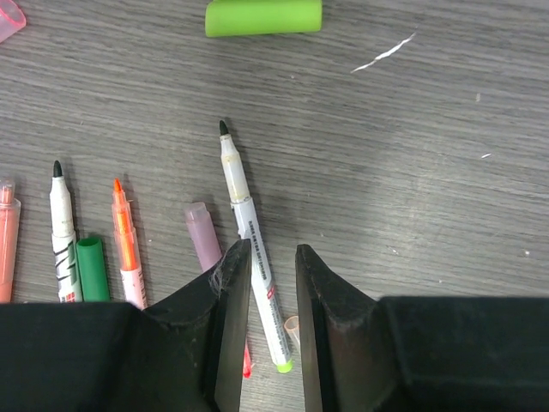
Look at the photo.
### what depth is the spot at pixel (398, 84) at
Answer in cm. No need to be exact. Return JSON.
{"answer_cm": 13}

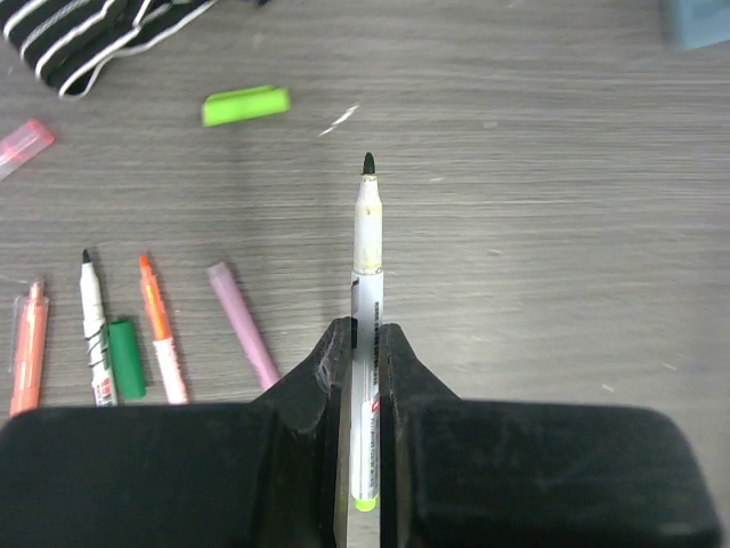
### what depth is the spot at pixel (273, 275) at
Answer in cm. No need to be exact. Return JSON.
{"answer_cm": 24}

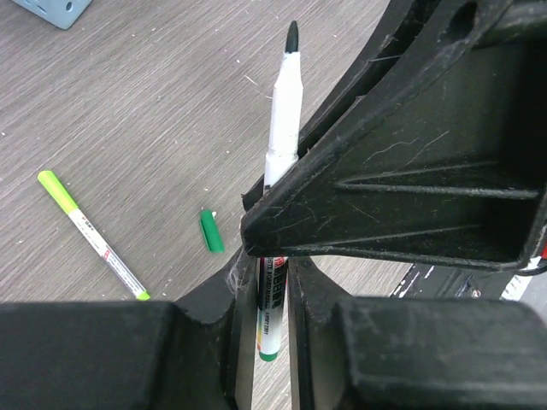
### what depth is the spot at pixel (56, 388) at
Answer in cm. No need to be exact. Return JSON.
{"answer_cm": 3}

